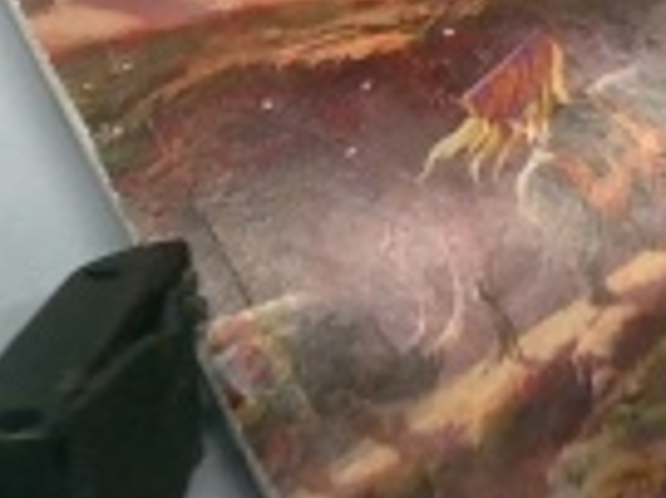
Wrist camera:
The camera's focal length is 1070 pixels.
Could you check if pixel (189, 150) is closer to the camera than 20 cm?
yes
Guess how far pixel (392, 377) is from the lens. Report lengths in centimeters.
9.2 cm
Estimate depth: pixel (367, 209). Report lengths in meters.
0.099 m
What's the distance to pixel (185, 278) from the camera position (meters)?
0.090 m
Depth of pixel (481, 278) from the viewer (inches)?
3.8 in
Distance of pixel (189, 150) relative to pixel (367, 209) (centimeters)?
1.8 cm
